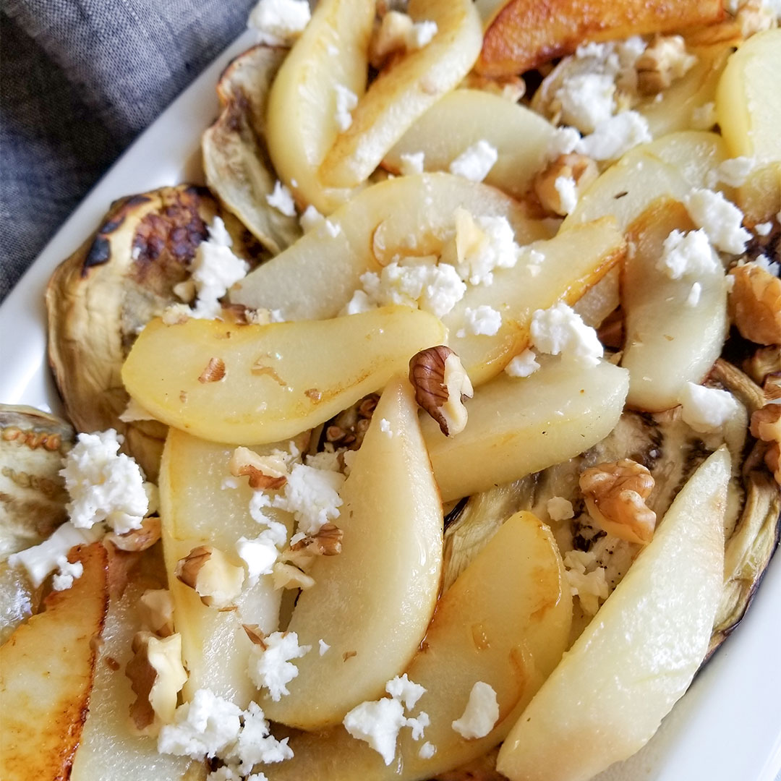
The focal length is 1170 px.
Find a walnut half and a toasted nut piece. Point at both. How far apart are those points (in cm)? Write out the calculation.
Walnut half: at (441, 387), depth: about 23.9 cm
Toasted nut piece: at (155, 680), depth: about 22.6 cm
Gap across the image: about 7.9 cm
Depth gap = 23.9 - 22.6 = 1.3 cm
Total distance = sqrt(gap across the image^2 + depth gap^2) = sqrt(7.9^2 + 1.3^2) = 8.0 cm
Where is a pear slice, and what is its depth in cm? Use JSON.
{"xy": [370, 574], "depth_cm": 23.3}
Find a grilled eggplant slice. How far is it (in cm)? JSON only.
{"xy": [126, 304], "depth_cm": 27.4}
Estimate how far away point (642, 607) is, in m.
0.223
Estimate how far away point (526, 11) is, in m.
0.299
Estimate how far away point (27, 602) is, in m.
0.244
